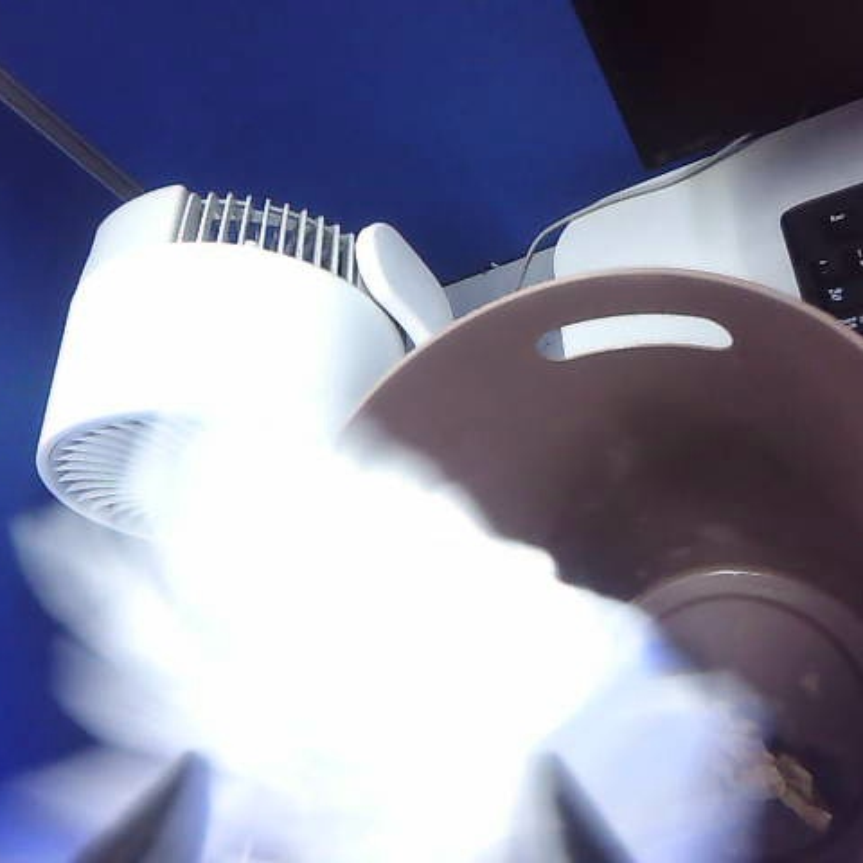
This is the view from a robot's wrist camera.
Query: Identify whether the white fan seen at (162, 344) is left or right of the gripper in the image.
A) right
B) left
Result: B)
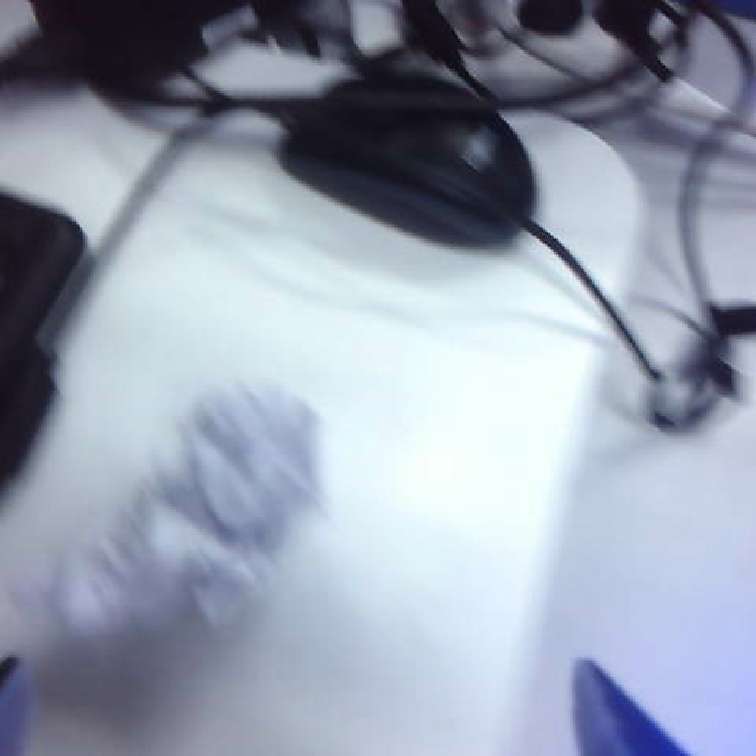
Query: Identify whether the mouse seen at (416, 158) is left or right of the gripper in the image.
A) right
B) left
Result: A)
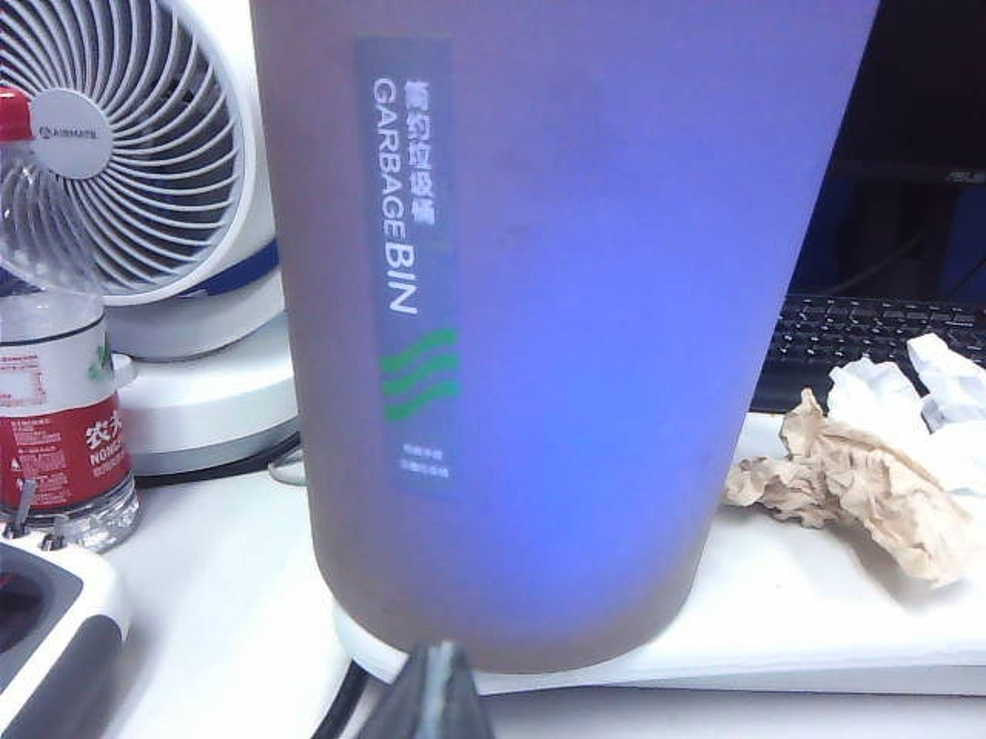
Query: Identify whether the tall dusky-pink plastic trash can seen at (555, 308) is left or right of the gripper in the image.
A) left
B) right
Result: B)
